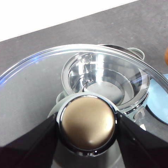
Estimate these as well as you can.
I'm wondering how far the surface at (99, 135) is from the surface at (2, 57). [inches] Return JSON.
Answer:
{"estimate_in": 28.8}
I'm wondering how far the surface at (13, 54) is from the surface at (29, 26). [inches] Return JSON.
Answer:
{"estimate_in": 6.7}
I'm wondering how far the surface at (19, 109) is from the surface at (98, 90). [inches] Return JSON.
Answer:
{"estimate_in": 10.8}
What's farther from the viewpoint: the surface at (98, 90) or the surface at (165, 42)? Return JSON.
Answer:
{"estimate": "surface at (165, 42)"}
Report the depth value at the surface at (2, 57). [inches] Return JSON.
Answer:
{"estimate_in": 28.1}
distance camera the surface at (13, 54)
[inches] Return JSON.
Answer:
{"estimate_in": 28.5}
